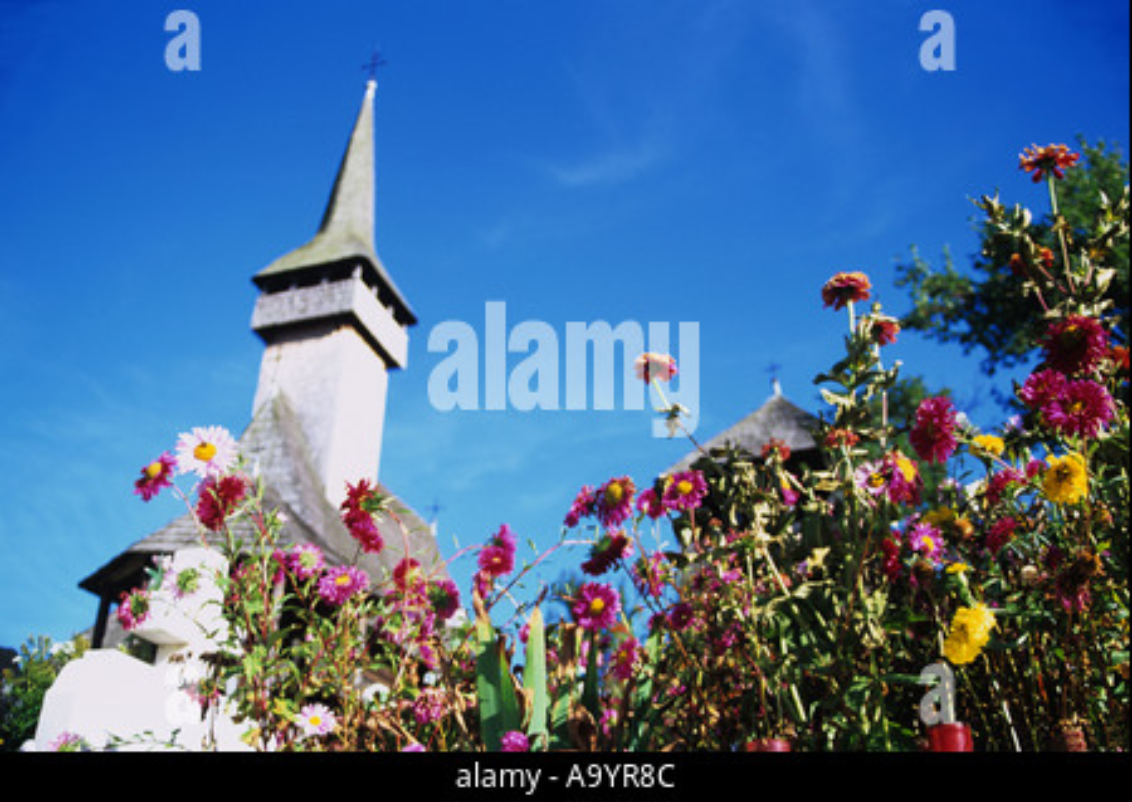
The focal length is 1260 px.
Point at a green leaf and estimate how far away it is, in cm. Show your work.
Location: (537, 677)
Edge pixels: (534, 609), (539, 737)
Size in the image = √((539 - 534)² + (737 - 609)²) = 128 px
Actual size ≈ 12.0 cm
Depth = focal length × actual size / size in the image = 1260 × 12.0 / 128 = 118.1 cm
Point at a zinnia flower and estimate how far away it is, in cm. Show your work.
Location: (363, 516)
Edge pixels: (358, 483), (371, 551)
Size in the image = √((371 - 358)² + (551 - 483)²) = 69 px
Actual size ≈ 7.0 cm
Depth = focal length × actual size / size in the image = 1260 × 7.0 / 69 = 127.8 cm
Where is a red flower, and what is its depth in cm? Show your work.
Location: (1080, 408)
Edge pixels: (1042, 416), (1113, 403)
Size in the image = √((1113 - 1042)² + (416 - 403)²) = 72 px
Actual size ≈ 6.7 cm
Depth = focal length × actual size / size in the image = 1260 × 6.7 / 72 = 117.2 cm
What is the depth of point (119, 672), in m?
1.640
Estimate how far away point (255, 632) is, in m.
1.301
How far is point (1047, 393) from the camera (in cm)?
119.1
